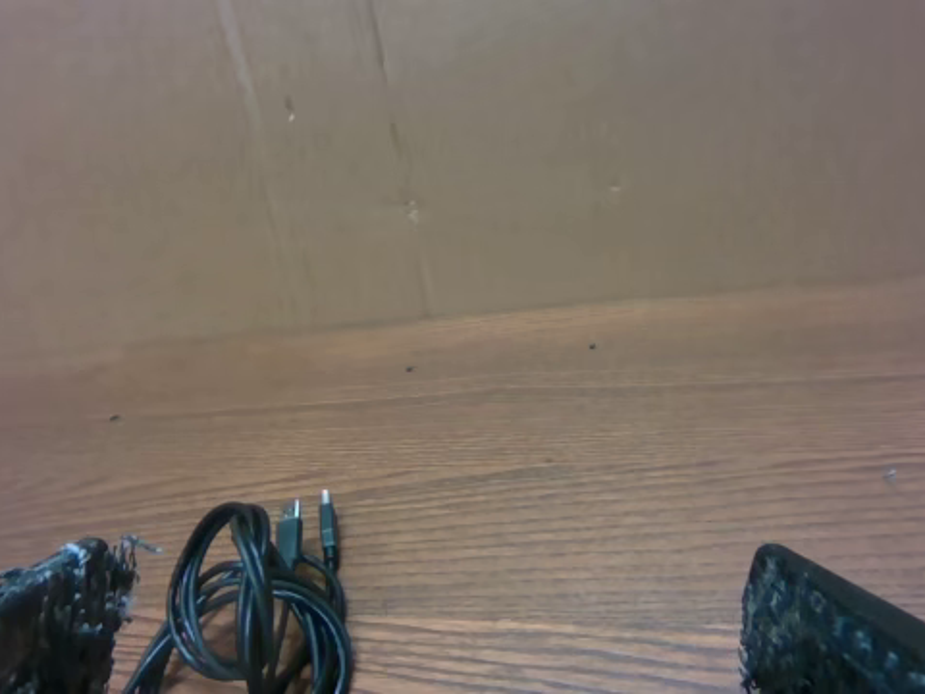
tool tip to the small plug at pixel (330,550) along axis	7.9 inches
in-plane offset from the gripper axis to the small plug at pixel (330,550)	2.6 inches left, then 7.1 inches down
